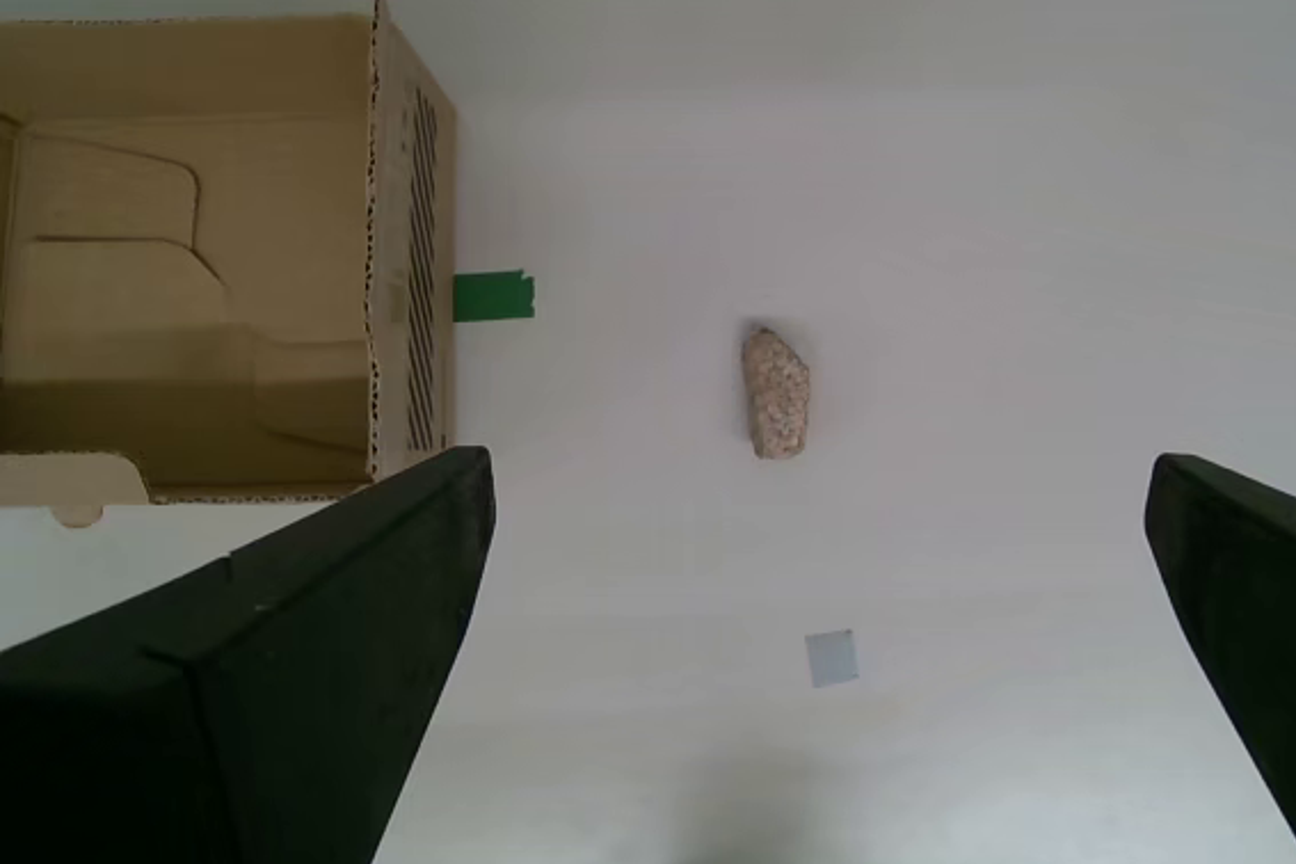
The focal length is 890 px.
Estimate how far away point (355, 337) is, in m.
0.465
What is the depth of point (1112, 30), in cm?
50.0
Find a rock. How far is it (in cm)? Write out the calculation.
Location: (780, 380)
Edge pixels: (777, 337), (777, 458)
Size in the image = 458 − 337 = 121 px
Physical size ≈ 6.1 cm
Distance = focal length × physical size ÷ size in the image = 890 × 6.1 ÷ 121 = 44.9 cm
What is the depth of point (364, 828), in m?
0.079
